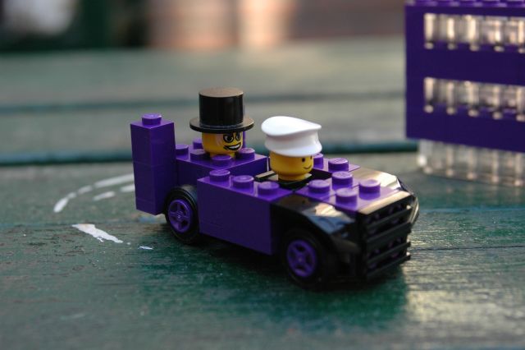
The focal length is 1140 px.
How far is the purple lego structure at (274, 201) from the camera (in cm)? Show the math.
Opposite edges: (130, 135), (408, 239)
True size ≈ 7.1 cm
Apparent size = √((408 - 130)² + (239 - 135)²) = 297 px
Distance = focal length · true size / apparent size = 1140 · 7.1 / 297 = 27.3 cm
